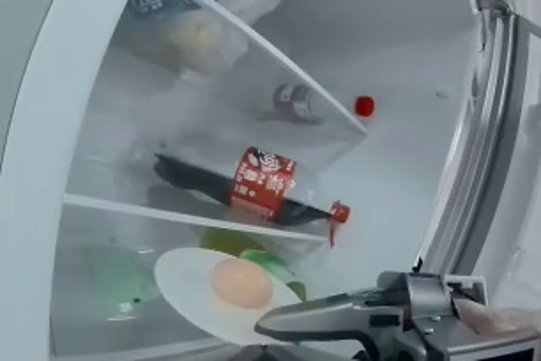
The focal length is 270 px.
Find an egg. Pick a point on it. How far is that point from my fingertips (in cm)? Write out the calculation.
Where the fingertips would meet: at (283, 338), depth ≈ 11.0 cm
Egg: at (239, 284), depth ≈ 23.3 cm
Forward = object depth - fingertip depth = 23.3 - 11.0 = 12.3 cm
Right of the fingertips ≈ -3.1 cm
Down from the fingertips ≈ 0.7 cm
Distance = sqrt(forward^2 + right^2 + down^2) = sqrt(12.3^2 + (-3.1)^2 + 0.7^2) = 12.7 cm
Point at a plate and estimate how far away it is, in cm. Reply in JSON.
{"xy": [184, 271], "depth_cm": 24.1}
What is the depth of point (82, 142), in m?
0.400
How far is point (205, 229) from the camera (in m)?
0.565
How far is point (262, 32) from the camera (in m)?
0.534
